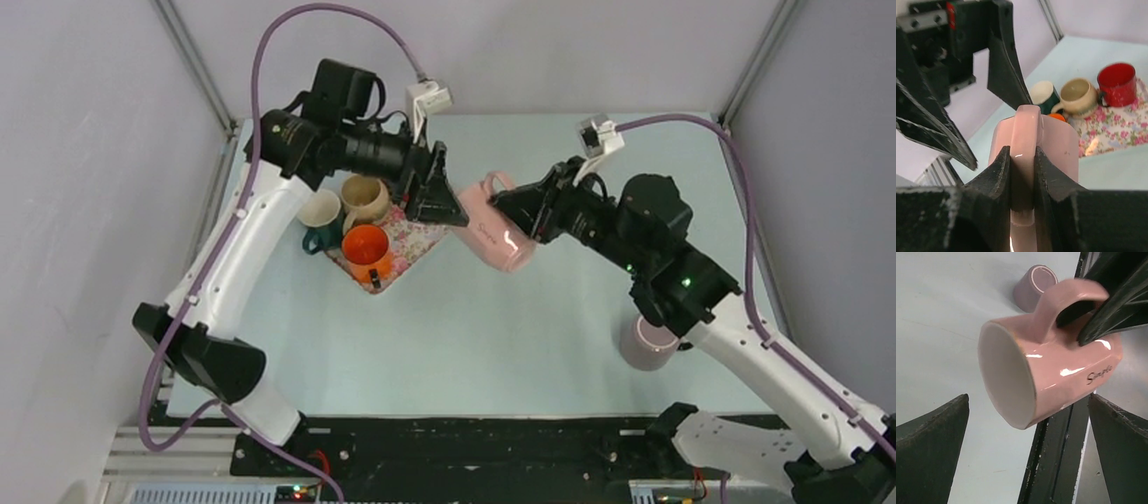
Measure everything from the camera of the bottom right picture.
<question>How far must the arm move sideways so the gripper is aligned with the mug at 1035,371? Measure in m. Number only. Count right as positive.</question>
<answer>+0.004</answer>
